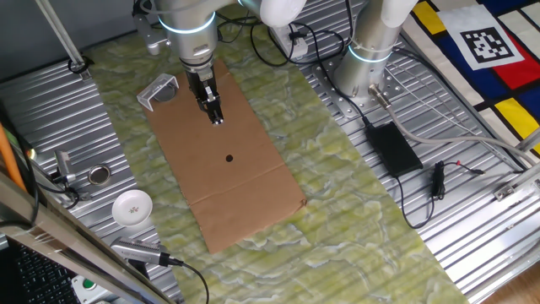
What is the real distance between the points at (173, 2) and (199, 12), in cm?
4.8
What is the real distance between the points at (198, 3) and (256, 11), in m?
0.094
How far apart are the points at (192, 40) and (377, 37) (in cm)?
52.3
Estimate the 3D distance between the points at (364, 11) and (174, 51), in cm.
51.1
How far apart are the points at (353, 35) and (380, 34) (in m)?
0.084
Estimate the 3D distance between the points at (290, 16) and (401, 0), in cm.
36.9
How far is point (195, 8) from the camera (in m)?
0.639
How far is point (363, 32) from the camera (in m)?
1.012
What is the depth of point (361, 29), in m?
1.012
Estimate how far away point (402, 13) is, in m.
0.938
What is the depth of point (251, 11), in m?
0.654
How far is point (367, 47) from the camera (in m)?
1.040
